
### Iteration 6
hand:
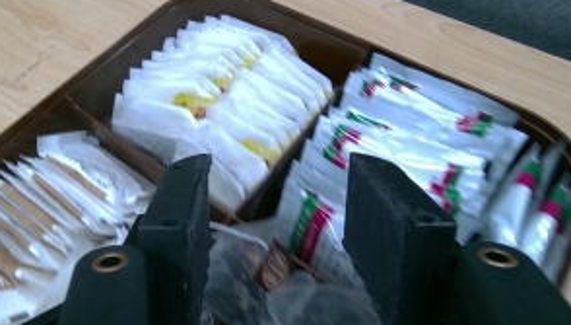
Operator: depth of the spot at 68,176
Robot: 214 mm
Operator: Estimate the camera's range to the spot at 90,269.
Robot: 63 mm
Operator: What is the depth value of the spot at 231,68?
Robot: 273 mm

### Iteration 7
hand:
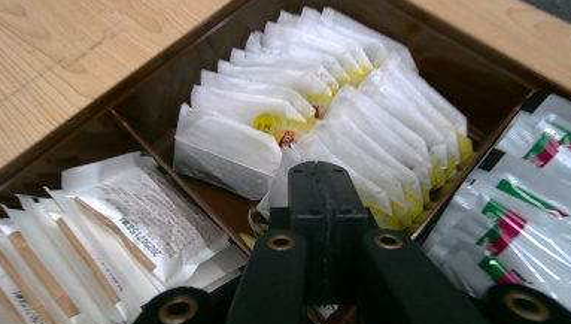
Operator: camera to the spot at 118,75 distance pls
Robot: 220 mm
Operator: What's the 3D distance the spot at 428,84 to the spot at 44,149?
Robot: 177 mm
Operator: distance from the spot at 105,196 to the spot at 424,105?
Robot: 143 mm
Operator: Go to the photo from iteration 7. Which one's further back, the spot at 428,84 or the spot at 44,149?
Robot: the spot at 428,84

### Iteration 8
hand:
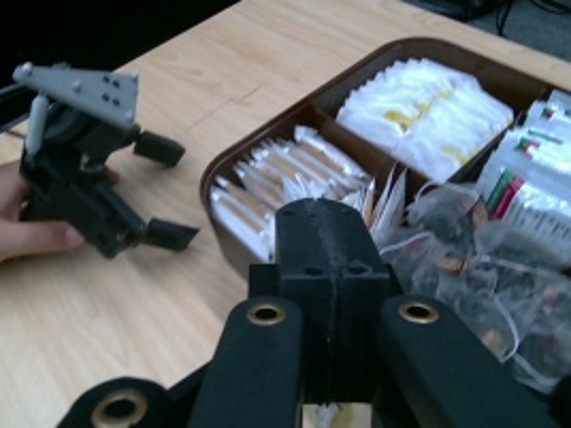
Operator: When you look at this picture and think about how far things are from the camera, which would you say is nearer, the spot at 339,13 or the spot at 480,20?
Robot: the spot at 339,13
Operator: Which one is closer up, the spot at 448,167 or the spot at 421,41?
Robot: the spot at 448,167
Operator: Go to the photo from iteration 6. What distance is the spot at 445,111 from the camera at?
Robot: 224 mm
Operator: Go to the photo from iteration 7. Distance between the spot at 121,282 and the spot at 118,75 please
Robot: 156 mm
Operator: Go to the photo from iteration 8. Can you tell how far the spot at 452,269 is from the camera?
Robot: 258 mm
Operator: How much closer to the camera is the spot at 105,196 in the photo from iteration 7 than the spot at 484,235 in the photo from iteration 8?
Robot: 145 mm
